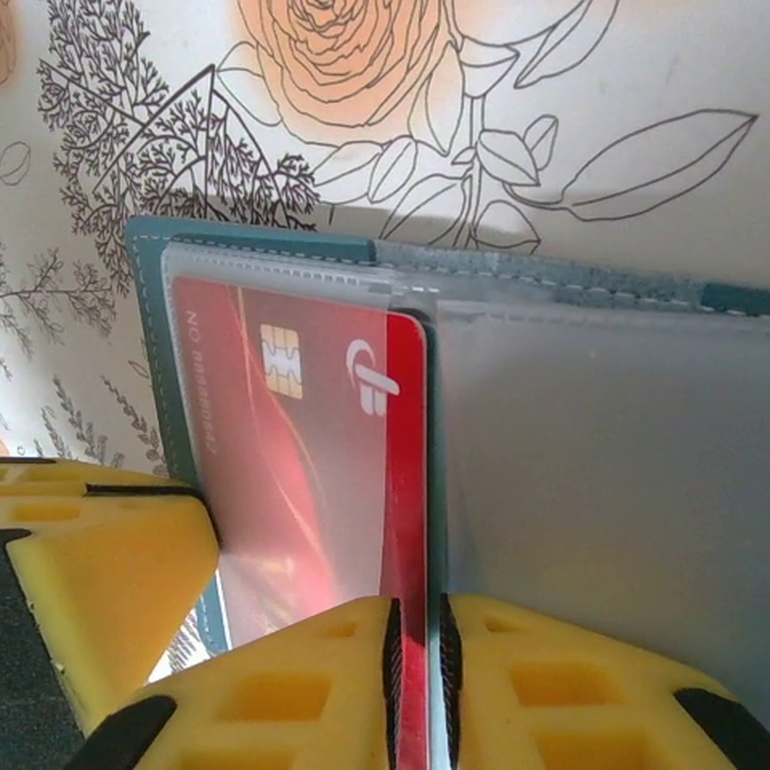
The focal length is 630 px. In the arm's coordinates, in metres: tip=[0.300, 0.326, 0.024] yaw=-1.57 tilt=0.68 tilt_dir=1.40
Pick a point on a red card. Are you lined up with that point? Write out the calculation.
Red card: at (303, 389)
Spot straight below the gripper: (432, 613)
Offset right in the picture ≈ -0.024 m
Offset up in the picture ≈ 0.032 m
Picture right, in the arm's axes = (cos(yaw), sin(yaw)) = (cos(-1.57), sin(-1.57)) = (0.001, -1.000)
Picture up, in the arm's axes = (-sin(yaw), cos(yaw)) = (1.000, 0.001)
Move = offset right × picture right + offset up × picture up = -0.024 × (0.001, -1.000) + 0.032 × (1.000, 0.001) = (0.032, 0.024) m
Goal = tip + move = (0.300, 0.326) + (0.032, 0.024) = (0.332, 0.350) m
Distance to move = √(0.032² + 0.024²) = 0.040 m
Lined up (within 0.02 m)? 0.040 ≥ 0.02, so no
